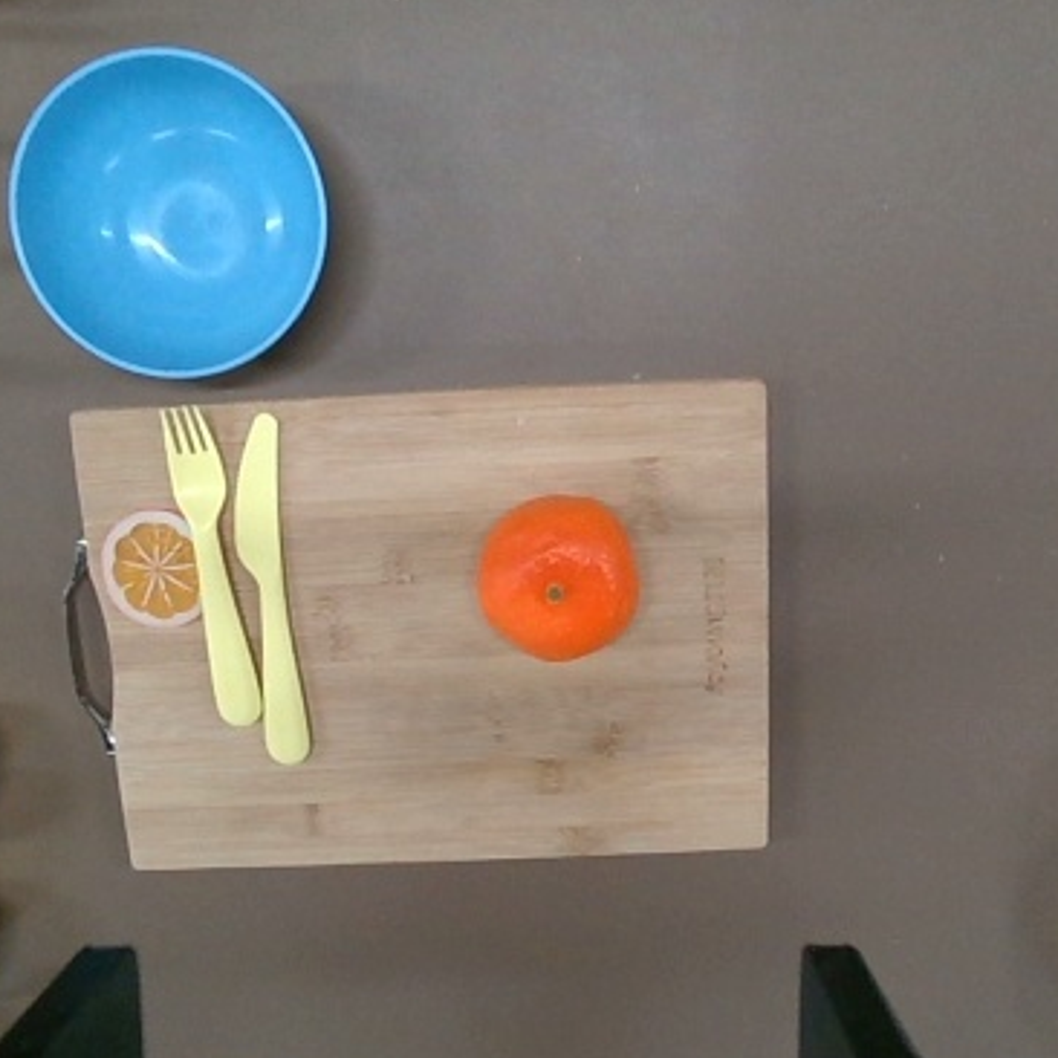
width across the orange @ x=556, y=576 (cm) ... 7.0
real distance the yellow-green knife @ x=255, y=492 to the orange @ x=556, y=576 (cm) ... 15.6
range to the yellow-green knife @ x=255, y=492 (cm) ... 53.4
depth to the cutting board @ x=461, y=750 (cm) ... 56.4
